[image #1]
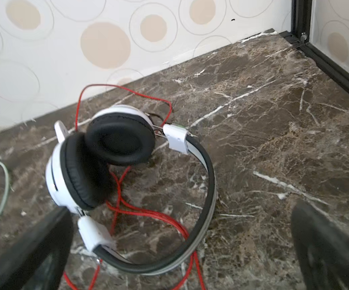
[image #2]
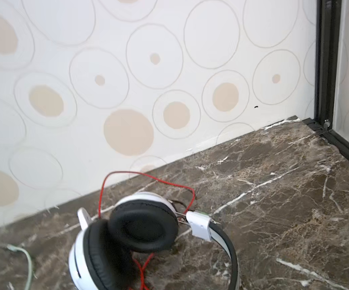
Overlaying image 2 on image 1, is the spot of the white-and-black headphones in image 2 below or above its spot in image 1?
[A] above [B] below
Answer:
B
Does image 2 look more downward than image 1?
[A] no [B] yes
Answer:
A
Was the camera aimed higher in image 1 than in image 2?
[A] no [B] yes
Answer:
A
